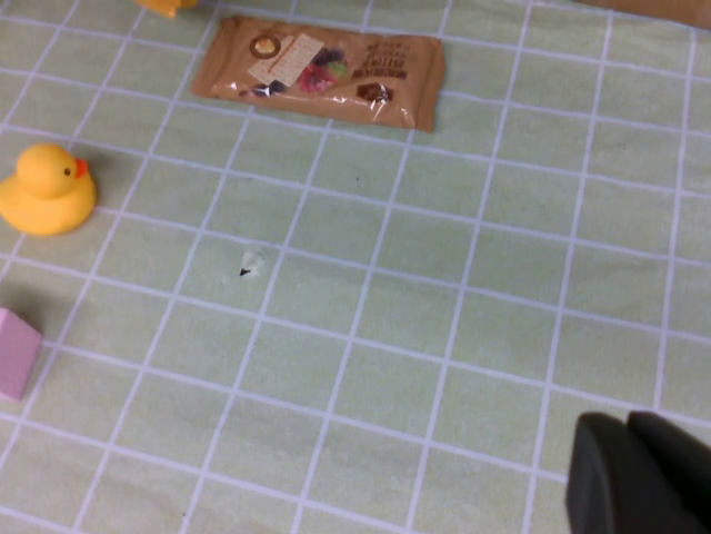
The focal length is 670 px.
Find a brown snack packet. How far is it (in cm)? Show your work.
Position in the image: (363, 78)
Edges: (204, 56), (440, 85)
Size in pixels = √((440 − 204)² + (85 − 56)²) = 238 px
True size ≈ 14.1 cm
Distance from the camera = focal length × true size / size in pixels = 670 × 14.1 / 238 = 39.7 cm
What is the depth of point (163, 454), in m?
0.316
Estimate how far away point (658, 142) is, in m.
0.368
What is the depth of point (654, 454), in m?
0.098
